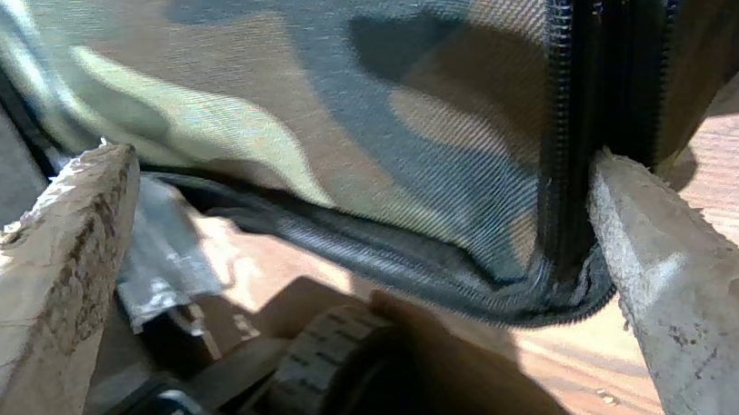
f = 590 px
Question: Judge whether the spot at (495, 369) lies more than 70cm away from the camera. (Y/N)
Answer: N

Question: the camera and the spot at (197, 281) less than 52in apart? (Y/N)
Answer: Y

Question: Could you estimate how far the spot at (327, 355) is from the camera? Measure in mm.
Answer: 468mm or so.

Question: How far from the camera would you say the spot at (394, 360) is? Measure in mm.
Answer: Depth: 516mm.

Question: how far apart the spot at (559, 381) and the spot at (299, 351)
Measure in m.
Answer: Somewhere around 0.20m.

